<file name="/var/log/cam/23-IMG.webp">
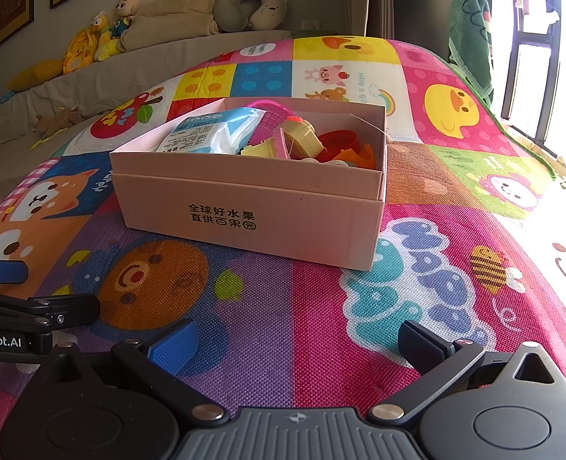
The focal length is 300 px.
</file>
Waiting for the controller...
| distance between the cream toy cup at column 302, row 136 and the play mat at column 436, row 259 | 16 cm |
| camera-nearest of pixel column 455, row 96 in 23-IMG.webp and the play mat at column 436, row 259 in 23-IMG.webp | The play mat at column 436, row 259 in 23-IMG.webp |
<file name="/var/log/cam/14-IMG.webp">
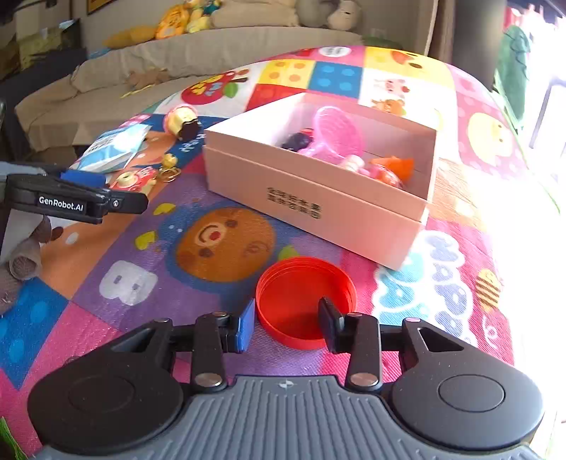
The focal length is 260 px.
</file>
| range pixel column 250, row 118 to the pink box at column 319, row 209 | 14 cm |
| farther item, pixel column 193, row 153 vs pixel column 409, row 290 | Pixel column 193, row 153 |
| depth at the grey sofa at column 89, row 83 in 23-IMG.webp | 117 cm |
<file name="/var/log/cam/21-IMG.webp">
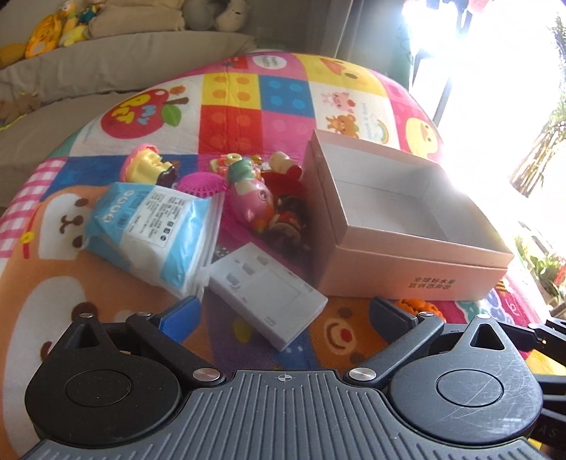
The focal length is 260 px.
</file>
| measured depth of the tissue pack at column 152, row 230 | 16 cm |
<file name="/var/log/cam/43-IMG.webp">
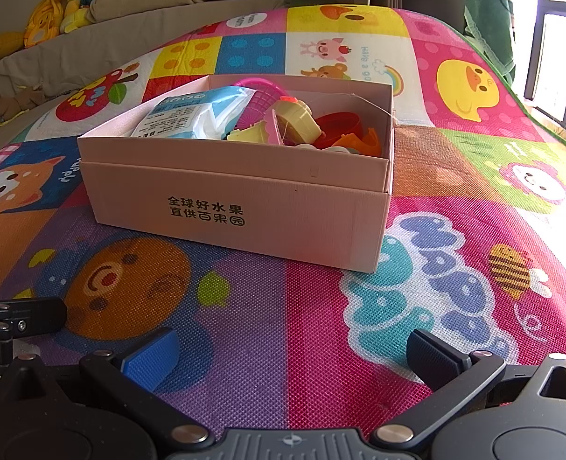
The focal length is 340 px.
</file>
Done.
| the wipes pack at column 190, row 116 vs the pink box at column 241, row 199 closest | The pink box |
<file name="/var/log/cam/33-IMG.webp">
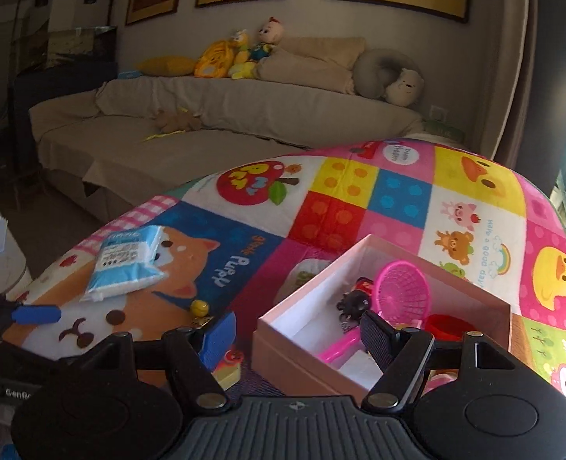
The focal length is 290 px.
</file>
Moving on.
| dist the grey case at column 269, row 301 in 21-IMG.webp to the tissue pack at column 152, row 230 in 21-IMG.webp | 9 cm |
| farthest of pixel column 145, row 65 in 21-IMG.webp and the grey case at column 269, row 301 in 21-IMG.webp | Pixel column 145, row 65 in 21-IMG.webp |
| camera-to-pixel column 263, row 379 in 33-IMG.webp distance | 23 cm |
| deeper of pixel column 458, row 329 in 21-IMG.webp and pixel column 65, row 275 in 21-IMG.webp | Pixel column 65, row 275 in 21-IMG.webp |
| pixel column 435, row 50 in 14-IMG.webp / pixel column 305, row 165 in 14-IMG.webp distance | 80 cm |
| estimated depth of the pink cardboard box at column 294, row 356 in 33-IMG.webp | 19 cm |
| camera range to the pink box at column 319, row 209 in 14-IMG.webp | 20 cm |
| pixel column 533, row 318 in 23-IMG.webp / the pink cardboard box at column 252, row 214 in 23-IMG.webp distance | 20 cm |
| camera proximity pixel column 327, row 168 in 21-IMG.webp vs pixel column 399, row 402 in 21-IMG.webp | Pixel column 399, row 402 in 21-IMG.webp |
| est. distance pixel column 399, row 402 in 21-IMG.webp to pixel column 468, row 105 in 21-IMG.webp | 300 cm |
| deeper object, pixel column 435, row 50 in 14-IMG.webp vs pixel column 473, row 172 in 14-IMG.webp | Pixel column 435, row 50 in 14-IMG.webp |
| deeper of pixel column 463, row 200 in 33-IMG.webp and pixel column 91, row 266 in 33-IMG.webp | Pixel column 463, row 200 in 33-IMG.webp |
